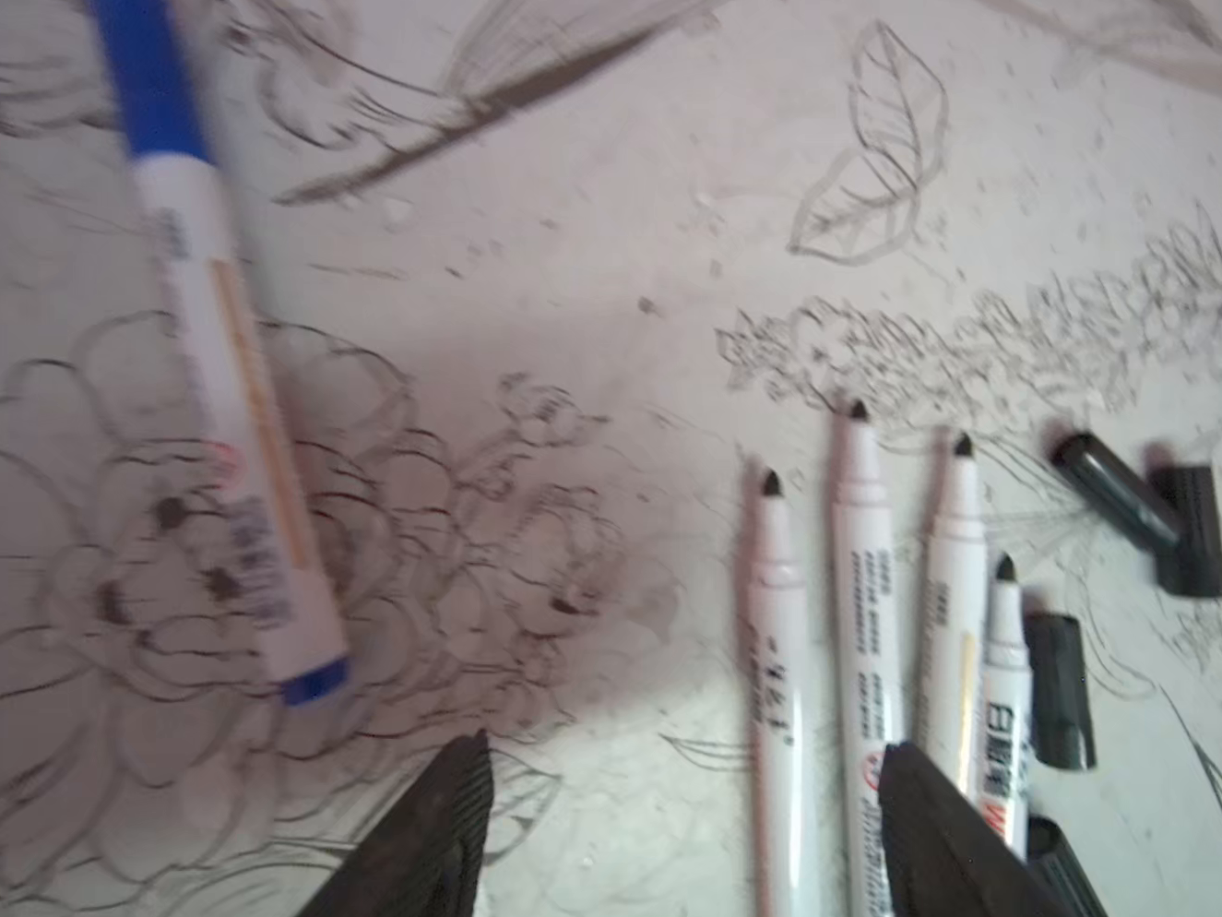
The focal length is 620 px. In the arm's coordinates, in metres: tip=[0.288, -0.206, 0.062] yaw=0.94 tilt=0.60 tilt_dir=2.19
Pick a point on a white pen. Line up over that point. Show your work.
White pen: at (867, 637)
Where the gripper would land: (628, 680)
Offset right in the picture ≈ 0.055 m
Offset up in the picture ≈ 0.009 m
Picture right, in the arm's axes = (cos(yaw), sin(yaw)) = (cos(0.94), sin(0.94)) = (0.590, 0.808)
Picture up, in the arm's axes = (-sin(yaw), cos(yaw)) = (-0.808, 0.590)
Move = offset right × picture right + offset up × picture up = 0.055 × (0.590, 0.808) + 0.009 × (-0.808, 0.590) = (0.025, 0.050) m
Goal = tip + move = (0.288, -0.206) + (0.025, 0.050) = (0.313, -0.156) m
Distance to move = √(0.025² + 0.050²) = 0.056 m
Already lined up (within 0.02 m)? 0.056 ≥ 0.02, so no
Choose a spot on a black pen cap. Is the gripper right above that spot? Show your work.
Black pen cap: at (1100, 475)
Where the gripper would land: (628, 680)
Offset right in the picture ≈ 0.122 m
Offset up in the picture ≈ 0.045 m
Picture right, in the arm's axes = (cos(yaw), sin(yaw)) = (cos(0.94), sin(0.94)) = (0.590, 0.808)
Picture up, in the arm's axes = (-sin(yaw), cos(yaw)) = (-0.808, 0.590)
Move = offset right × picture right + offset up × picture up = 0.122 × (0.590, 0.808) + 0.045 × (-0.808, 0.590) = (0.036, 0.125) m
Goal = tip + move = (0.288, -0.206) + (0.036, 0.125) = (0.324, -0.081) m
Distance to move = √(0.036² + 0.125²) = 0.130 m
Lined up (within 0.02 m)? 0.130 ≥ 0.02, so no
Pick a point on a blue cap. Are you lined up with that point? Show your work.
Blue cap: at (160, 122)
Where the gripper would land: (628, 680)
Offset right in the picture ≈ -0.095 m
Offset up in the picture ≈ 0.109 m
Picture right, in the arm's axes = (cos(yaw), sin(yaw)) = (cos(0.94), sin(0.94)) = (0.590, 0.808)
Picture up, in the arm's axes = (-sin(yaw), cos(yaw)) = (-0.808, 0.590)
Move = offset right × picture right + offset up × picture up = -0.095 × (0.590, 0.808) + 0.109 × (-0.808, 0.590) = (-0.144, -0.012) m
Goal = tip + move = (0.288, -0.206) + (-0.144, -0.012) = (0.144, -0.218) m
Distance to move = √((-0.144)² + (-0.012)²) = 0.144 m
Lined up (within 0.02 m)? 0.144 ≥ 0.02, so no
